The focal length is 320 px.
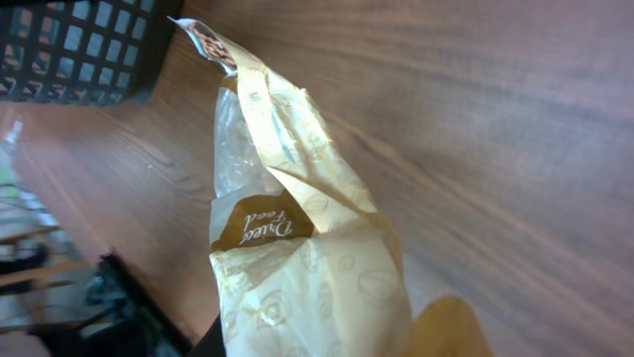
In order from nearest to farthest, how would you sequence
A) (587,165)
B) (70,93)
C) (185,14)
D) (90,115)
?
(587,165), (70,93), (185,14), (90,115)

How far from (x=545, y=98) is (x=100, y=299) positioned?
2.064 ft

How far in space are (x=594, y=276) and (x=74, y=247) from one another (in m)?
0.752

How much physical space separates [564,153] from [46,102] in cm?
52.0

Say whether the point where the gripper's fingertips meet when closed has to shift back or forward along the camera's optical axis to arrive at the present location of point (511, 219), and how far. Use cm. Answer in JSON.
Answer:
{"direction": "forward", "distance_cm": 16.9}

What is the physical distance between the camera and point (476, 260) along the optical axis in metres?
0.277

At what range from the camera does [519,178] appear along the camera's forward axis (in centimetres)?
26.1

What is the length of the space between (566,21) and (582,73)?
0.043 metres

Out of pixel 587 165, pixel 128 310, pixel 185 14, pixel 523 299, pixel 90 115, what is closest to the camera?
pixel 587 165

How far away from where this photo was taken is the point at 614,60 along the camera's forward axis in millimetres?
233

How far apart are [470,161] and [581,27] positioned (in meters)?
0.125

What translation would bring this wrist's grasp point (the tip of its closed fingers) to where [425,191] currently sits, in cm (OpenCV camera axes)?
(10.3, -2.1, 20.1)

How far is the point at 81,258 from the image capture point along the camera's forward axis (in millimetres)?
585

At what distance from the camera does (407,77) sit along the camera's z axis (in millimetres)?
302

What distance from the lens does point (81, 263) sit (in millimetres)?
584

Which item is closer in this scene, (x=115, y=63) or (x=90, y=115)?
(x=115, y=63)

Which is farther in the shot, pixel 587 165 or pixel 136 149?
pixel 136 149

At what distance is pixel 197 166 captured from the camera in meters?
0.434

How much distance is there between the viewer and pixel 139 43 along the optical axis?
0.409 m

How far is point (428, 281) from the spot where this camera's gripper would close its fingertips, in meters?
0.235

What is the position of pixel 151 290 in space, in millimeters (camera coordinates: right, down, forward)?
(-249, 172, 487)

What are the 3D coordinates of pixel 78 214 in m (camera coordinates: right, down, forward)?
(-0.433, 0.069, 0.585)

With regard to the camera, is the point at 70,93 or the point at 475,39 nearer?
the point at 475,39

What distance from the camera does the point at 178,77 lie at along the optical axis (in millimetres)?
449

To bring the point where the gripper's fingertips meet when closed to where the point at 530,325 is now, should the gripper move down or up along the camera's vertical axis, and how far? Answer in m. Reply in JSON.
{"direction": "down", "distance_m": 0.086}

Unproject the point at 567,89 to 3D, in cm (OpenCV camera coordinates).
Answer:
(19.5, -6.7, 24.5)

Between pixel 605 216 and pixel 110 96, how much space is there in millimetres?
539
